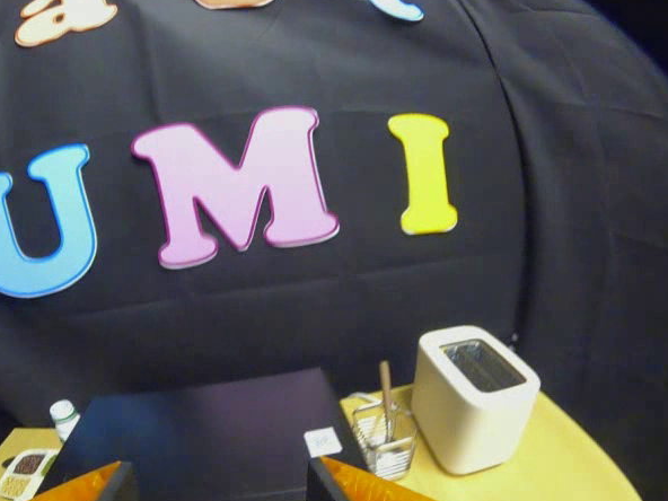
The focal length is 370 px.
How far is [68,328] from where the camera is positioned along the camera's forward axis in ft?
1.858

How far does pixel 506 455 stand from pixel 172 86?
0.860 metres

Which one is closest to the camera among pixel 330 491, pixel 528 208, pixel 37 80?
pixel 330 491

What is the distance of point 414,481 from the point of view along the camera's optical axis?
40.2 cm

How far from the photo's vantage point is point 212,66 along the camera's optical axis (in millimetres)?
590

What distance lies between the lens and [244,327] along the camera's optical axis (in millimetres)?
675

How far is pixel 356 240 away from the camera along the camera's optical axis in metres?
0.717

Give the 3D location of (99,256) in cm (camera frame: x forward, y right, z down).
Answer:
(57.4, -41.7, -0.1)

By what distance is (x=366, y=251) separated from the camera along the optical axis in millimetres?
726

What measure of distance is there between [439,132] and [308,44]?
0.328 metres

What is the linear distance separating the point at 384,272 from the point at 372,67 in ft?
1.607

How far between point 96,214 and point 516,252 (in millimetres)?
919

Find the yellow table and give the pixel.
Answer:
[538, 493]

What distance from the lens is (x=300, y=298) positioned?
0.699m

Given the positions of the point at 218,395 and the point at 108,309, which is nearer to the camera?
the point at 218,395

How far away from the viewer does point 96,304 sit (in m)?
0.581

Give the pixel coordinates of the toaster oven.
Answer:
(205, 448)

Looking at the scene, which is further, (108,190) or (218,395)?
(108,190)

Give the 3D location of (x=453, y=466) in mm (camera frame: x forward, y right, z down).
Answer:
(400, 186, 308)
